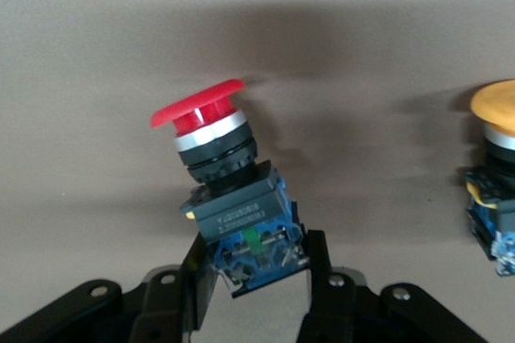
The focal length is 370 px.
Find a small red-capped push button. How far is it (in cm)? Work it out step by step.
Position in the image: (208, 106)
Opposite edges: (193, 95), (206, 125)
Span in the image = √((206 − 193)² + (125 − 95)²) = 33 px
Actual span ≈ 1.2 cm
Depth = focal length × actual span ÷ span in the image = 370 × 1.2 ÷ 33 = 13.5 cm
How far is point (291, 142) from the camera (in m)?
0.175
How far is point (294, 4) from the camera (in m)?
0.154
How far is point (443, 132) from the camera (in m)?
0.169
